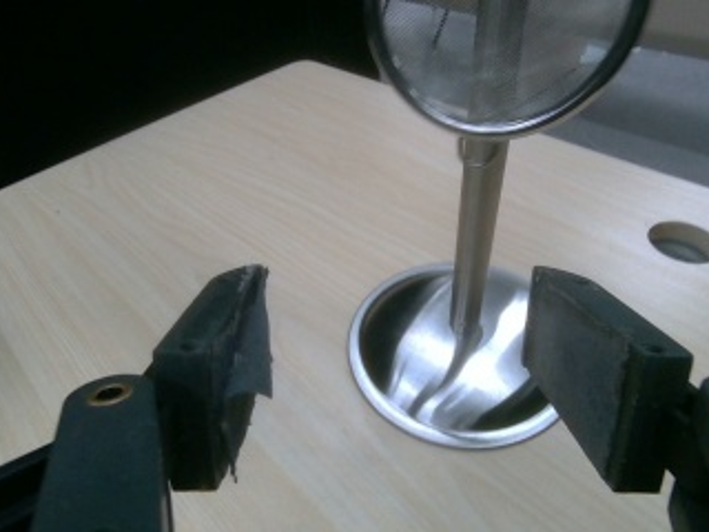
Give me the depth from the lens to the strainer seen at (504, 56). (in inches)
Approximately 7.0 inches.

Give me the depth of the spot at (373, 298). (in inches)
Approximately 13.4 inches.

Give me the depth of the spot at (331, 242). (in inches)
Approximately 15.5 inches.

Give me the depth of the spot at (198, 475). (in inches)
Approximately 2.8 inches.

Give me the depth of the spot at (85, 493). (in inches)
Approximately 1.9 inches.

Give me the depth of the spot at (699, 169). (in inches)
Approximately 63.1 inches.

